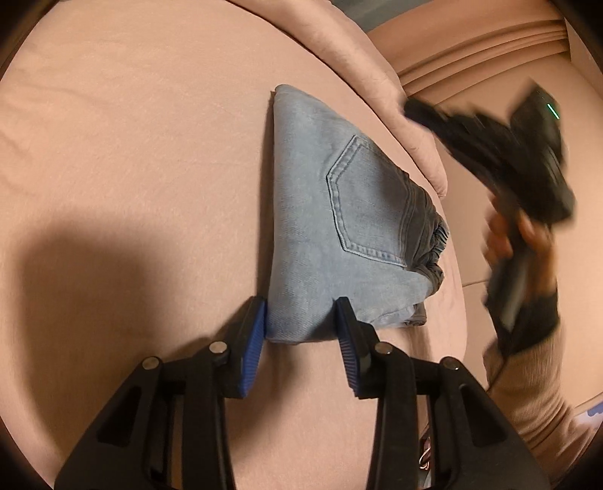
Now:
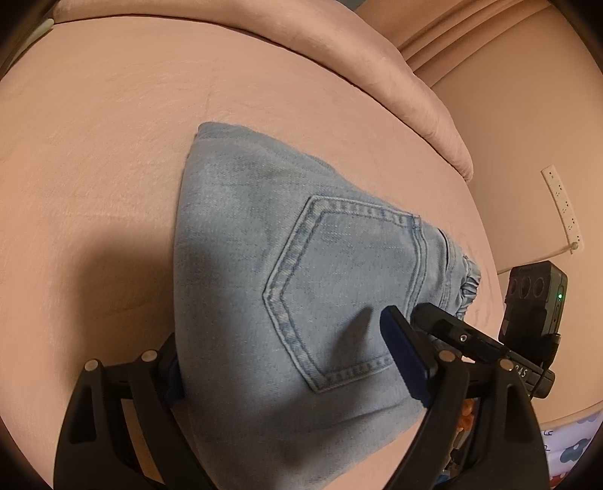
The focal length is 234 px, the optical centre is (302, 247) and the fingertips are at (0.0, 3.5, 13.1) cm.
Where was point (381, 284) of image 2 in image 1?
[390, 201]
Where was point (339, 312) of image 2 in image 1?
[366, 205]
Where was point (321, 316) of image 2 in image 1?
[355, 204]
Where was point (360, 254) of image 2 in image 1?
[379, 175]
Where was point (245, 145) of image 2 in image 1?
[316, 99]
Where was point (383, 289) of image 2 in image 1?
[391, 206]
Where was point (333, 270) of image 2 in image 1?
[365, 179]
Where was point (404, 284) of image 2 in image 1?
[401, 209]
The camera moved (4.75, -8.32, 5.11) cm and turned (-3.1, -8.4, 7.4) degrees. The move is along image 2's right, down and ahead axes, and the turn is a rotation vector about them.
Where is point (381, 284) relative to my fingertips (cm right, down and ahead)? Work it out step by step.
Match in image 1: (390, 201)
Lens distortion: small
Without the rotation = (390, 201) rotated by (3.1, 8.4, -7.4) degrees = (425, 170)
Disparity in y = 170 − 284 = -114 px
Pixels from centre = 170 − 247 = -77 px
Depth = (focal length × move down − pixels from centre × move ahead) ÷ disparity = (234 × (-8.32) − (-77) × 5.11) ÷ (-114) = (-1946.88 − (-393.47)) ÷ (-114) = -1553.41 ÷ (-114) = 13.6 cm
Right of the camera ≈ 4.9 cm
Down from the camera ≈ 2.2 cm
From the fingertips = (right, down, depth) − fingertips = (4.9, 2.2, 13.6) − (0.0, 3.5, 13.1) = (4.9, -1.3, 0.5) cm
Between the fingers? maybe
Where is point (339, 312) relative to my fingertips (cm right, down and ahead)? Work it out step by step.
Match in image 1: (366, 205)
Lens distortion: small
Without the rotation = (366, 205) rotated by (3.1, 8.4, -7.4) degrees = (398, 179)
Disparity in y = 179 − 312 = -133 px
Pixels from centre = 179 − 247 = -68 px
Depth = (focal length × move down − pixels from centre × move ahead) ÷ disparity = (234 × (-8.32) − (-68) × 5.11) ÷ (-133) = (-1946.88 − (-347.48)) ÷ (-133) = -1599.4 ÷ (-133) = 12.0 cm
Right of the camera = (x − centre x) × depth ÷ focal length = (339 − 302) × 12.0 ÷ 234 = 1.9 cm
Down from the camera = (y − centre y) × depth ÷ focal length = (312 − 247) × 12.0 ÷ 234 = 3.3 cm
From the fingertips = (right, down, depth) − fingertips = (1.9, 3.3, 12.0) − (0.0, 3.5, 13.1) = (1.9, -0.2, -1.1) cm
Between the fingers? yes
